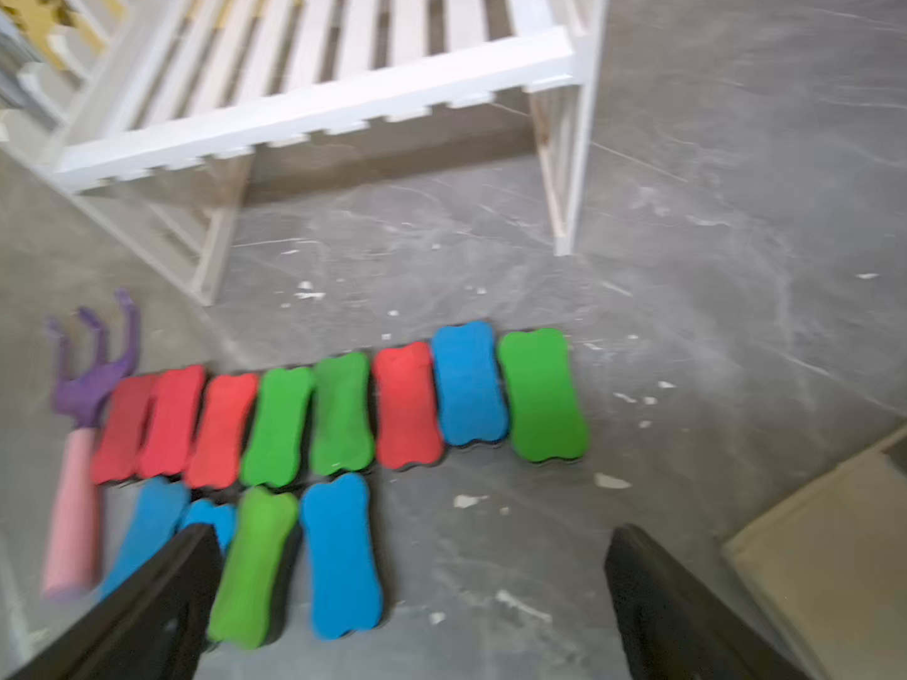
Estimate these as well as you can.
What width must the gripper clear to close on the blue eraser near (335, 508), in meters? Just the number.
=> 0.035
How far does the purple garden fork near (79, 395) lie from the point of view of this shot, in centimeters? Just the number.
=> 33.4
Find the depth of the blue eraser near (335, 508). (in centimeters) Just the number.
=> 23.7
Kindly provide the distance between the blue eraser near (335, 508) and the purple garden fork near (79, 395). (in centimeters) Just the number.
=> 24.1
